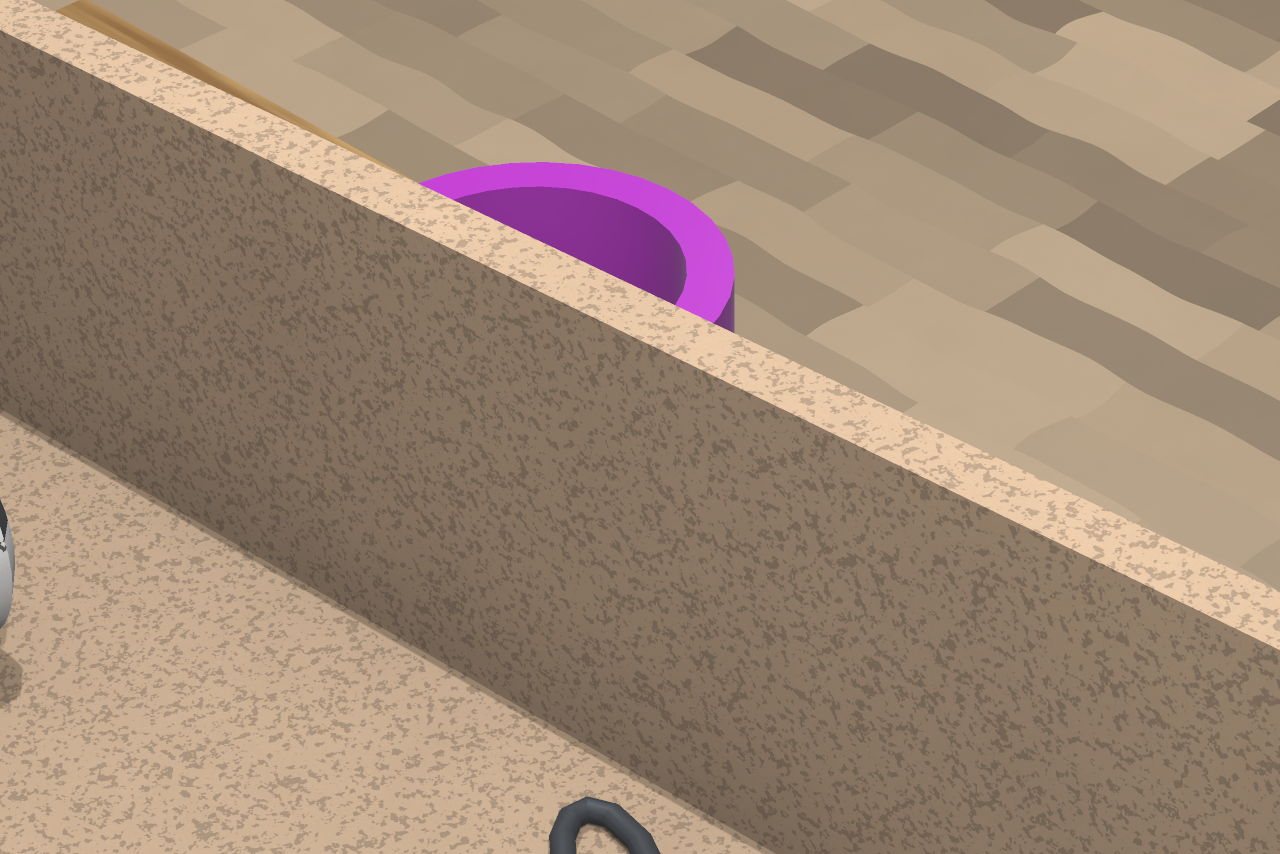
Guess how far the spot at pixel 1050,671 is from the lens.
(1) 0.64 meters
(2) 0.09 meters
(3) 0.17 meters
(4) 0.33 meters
1
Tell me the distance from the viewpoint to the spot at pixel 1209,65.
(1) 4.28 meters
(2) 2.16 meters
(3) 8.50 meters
2
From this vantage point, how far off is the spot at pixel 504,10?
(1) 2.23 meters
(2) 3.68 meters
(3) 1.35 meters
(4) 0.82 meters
1
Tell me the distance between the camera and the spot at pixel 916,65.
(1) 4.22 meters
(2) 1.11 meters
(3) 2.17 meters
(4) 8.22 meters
3
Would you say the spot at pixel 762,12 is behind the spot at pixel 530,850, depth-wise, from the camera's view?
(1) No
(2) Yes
2
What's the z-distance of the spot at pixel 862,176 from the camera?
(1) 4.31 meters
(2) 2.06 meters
2
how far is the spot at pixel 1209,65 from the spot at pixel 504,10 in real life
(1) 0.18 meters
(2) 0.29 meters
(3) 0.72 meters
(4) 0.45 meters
4
